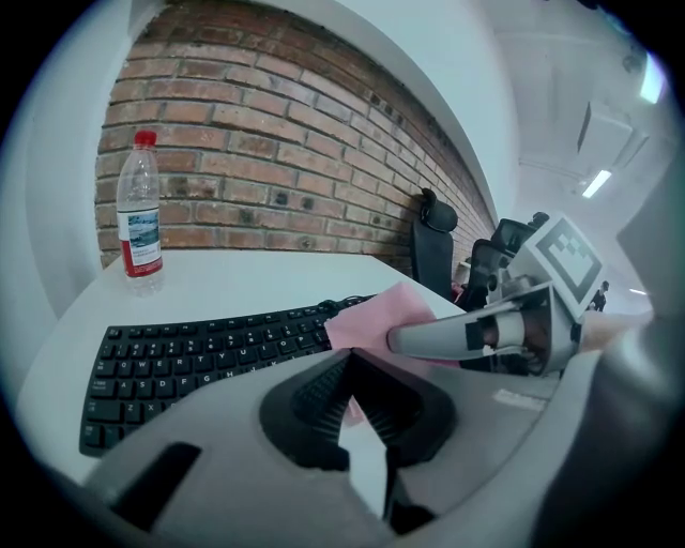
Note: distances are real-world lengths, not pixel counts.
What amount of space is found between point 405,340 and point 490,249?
3.467ft

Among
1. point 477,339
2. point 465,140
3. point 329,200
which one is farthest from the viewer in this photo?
point 465,140

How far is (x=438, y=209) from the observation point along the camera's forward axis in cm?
63.1

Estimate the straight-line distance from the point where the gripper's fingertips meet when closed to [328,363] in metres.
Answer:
0.031

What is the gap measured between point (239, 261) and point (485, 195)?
5.921ft

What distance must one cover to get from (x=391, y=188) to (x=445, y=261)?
17.67 inches

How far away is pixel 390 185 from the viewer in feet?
1.908

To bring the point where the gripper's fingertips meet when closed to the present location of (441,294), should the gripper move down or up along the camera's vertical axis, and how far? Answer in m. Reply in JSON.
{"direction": "down", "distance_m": 0.054}

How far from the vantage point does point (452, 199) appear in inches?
35.87

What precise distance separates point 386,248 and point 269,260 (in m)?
0.518

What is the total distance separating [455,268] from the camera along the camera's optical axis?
147.6cm

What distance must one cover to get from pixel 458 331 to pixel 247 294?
11.13 inches

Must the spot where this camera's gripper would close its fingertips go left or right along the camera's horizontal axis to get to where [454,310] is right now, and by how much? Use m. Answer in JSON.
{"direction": "right", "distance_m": 0.269}

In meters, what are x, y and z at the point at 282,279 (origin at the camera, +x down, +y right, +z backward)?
(0.015, -0.132, -0.314)

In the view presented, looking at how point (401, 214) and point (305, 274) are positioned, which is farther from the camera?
point (401, 214)

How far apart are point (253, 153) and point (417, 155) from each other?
653mm

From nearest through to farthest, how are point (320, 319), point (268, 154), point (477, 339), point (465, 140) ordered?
1. point (477, 339)
2. point (320, 319)
3. point (268, 154)
4. point (465, 140)

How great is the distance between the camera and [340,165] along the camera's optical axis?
444 millimetres

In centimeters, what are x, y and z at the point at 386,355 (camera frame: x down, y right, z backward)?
(5.3, 2.5, -9.5)

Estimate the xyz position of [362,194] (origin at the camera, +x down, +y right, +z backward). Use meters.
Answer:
(-0.274, 0.052, -0.532)

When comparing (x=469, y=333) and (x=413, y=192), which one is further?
(x=413, y=192)

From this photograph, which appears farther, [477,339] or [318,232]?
[318,232]

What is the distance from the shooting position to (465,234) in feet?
4.265

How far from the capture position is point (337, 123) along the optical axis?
0.375m

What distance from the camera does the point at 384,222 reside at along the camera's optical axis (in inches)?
25.56

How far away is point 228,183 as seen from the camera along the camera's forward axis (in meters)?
0.306

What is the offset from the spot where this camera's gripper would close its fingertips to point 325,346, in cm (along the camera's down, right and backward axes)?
(2.5, -3.1, -5.2)
